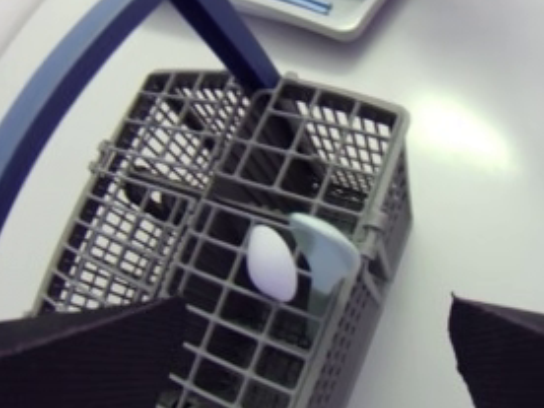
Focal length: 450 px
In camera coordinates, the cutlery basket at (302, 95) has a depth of 20.5 cm.
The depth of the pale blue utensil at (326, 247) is 13.6 cm.
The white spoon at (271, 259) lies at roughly 14.3 cm from the camera.
